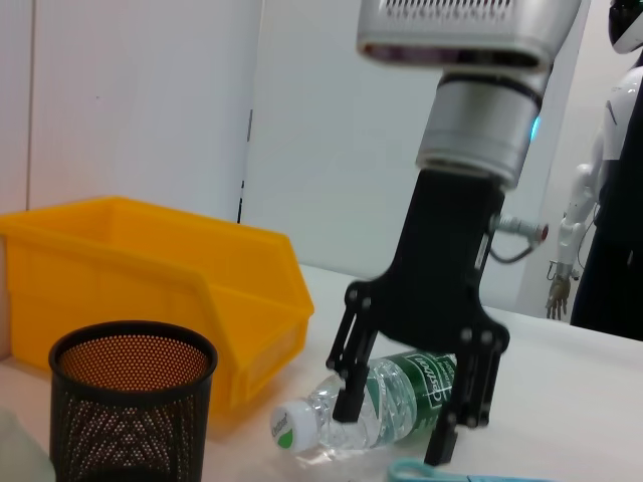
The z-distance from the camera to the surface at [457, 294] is 32.1 cm.
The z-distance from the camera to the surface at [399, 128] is 80.5 cm.
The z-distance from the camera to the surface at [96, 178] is 56.9 cm.
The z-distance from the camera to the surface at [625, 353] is 70.1 cm.
